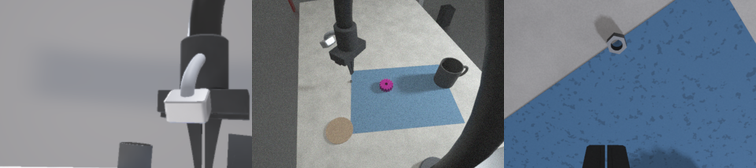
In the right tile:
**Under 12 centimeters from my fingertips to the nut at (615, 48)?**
yes

